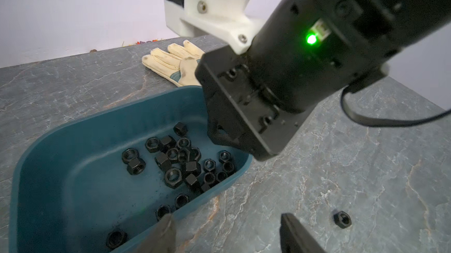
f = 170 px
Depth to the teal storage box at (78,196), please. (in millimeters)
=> 222 mm.
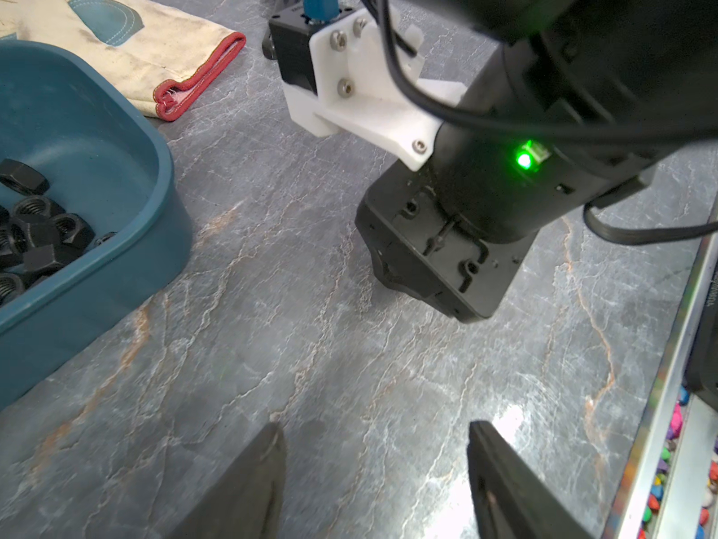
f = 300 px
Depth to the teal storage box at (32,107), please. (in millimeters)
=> 191 mm.
